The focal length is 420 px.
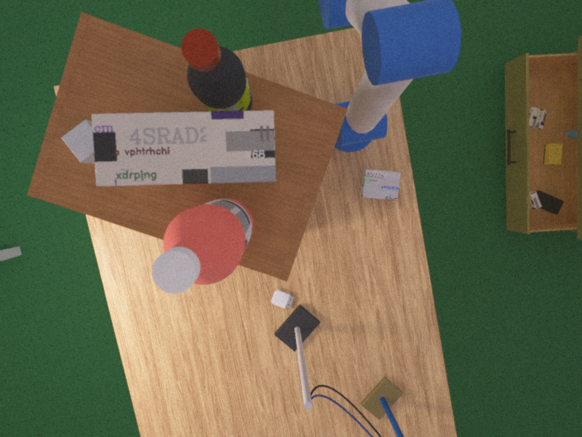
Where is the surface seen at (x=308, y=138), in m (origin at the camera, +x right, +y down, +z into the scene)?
(0.025, -0.110, 0.579)

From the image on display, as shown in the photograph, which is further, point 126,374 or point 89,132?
point 126,374

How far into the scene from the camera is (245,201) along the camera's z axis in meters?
0.58

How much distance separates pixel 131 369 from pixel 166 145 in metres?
0.88

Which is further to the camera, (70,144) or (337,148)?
(337,148)

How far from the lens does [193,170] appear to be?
1.209 feet

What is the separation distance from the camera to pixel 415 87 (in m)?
1.85

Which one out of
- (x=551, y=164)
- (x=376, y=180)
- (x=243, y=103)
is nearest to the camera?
(x=243, y=103)

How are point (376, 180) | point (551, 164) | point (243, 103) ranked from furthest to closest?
1. point (551, 164)
2. point (376, 180)
3. point (243, 103)

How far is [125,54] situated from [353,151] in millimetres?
591

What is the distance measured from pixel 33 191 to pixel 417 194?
1.61 metres

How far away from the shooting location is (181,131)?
36.5 cm

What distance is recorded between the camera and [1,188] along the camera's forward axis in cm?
182.4

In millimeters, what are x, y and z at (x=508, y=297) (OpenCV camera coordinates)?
(1016, 368, 1950)

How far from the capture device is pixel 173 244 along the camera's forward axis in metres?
0.36

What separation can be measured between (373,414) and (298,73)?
87.7cm

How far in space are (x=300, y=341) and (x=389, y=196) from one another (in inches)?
15.84

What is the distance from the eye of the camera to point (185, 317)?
1.05 m

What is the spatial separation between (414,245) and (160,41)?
2.484 feet

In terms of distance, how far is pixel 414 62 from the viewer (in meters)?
0.51

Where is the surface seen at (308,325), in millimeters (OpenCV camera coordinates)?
(43, 267, 1048)

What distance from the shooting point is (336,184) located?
1.03m

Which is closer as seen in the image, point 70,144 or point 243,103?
point 243,103
